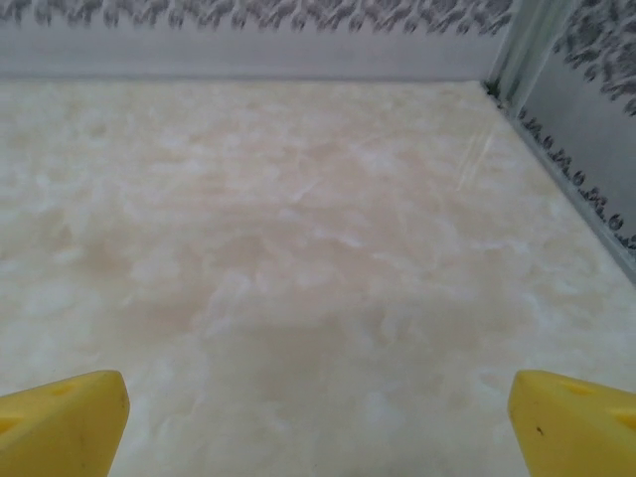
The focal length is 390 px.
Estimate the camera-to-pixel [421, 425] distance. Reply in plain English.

199 mm or so.

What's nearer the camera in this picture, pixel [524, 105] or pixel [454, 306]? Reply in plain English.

Going with pixel [454, 306].

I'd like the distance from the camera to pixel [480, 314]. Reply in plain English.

About 249 mm.

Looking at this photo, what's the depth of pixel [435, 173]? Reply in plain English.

Somewhere near 348 mm.

